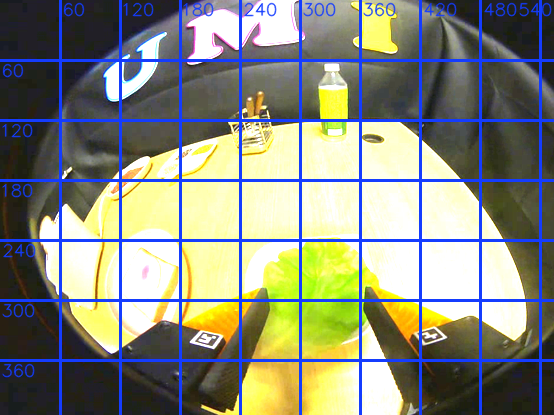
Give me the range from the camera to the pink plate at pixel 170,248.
~10.9 inches
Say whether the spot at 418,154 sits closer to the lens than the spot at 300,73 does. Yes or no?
yes
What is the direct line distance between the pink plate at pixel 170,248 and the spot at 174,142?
~23.2 inches
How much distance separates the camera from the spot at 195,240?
~11.7 inches
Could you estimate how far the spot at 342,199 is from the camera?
~11.7 inches
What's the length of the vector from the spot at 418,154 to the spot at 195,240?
~19.9 inches
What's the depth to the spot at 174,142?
~26.2 inches
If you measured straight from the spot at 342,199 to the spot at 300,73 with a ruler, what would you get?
~20.5 inches
